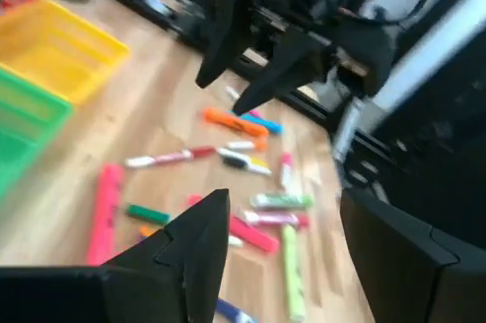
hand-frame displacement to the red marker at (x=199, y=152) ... left 0.094m, down 0.101m and forward 0.318m
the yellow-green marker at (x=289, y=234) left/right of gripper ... right
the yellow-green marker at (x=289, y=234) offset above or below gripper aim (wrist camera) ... down 0.198m
